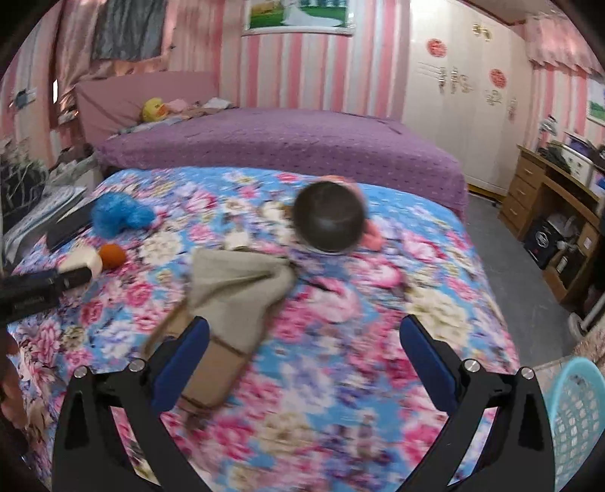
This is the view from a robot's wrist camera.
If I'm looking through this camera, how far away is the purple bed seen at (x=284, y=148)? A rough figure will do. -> It's 33 inches away.
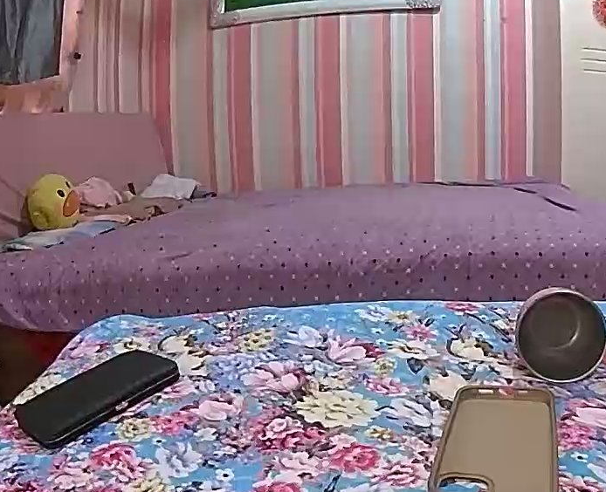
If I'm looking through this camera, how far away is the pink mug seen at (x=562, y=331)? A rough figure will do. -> It's 17 inches away.
